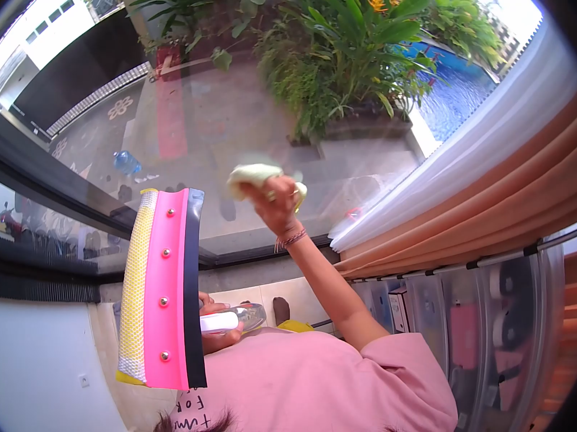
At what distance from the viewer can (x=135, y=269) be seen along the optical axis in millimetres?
188

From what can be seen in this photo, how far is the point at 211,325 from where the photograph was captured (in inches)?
9.39

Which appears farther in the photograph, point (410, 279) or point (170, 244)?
point (410, 279)

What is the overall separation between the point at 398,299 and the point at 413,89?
204.4cm

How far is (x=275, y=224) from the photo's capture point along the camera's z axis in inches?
15.47

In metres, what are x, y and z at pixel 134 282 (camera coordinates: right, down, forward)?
(-0.156, 0.068, 0.179)

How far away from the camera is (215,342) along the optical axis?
289 millimetres

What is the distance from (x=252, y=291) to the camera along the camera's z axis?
129.4cm

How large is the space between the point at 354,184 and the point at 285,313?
1.123 metres

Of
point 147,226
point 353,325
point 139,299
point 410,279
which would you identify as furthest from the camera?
point 410,279

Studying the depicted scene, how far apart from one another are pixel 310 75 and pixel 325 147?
77.7 cm

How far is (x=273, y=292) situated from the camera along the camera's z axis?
1.317 m

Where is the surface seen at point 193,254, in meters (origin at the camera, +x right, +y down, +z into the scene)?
(-0.105, 0.042, 0.227)

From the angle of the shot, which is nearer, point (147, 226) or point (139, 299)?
point (139, 299)

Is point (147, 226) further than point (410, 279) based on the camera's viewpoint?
No

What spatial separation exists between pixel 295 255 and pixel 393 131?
2.143 m

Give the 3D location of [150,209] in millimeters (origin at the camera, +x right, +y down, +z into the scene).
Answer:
(-172, -10, 241)

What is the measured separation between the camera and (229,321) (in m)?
0.256

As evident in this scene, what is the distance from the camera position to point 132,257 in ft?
0.640

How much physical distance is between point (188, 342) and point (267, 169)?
10.17 inches

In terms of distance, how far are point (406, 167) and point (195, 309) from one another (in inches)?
96.27

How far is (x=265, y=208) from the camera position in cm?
35.8

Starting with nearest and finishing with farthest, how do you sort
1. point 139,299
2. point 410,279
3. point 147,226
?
point 139,299 → point 147,226 → point 410,279
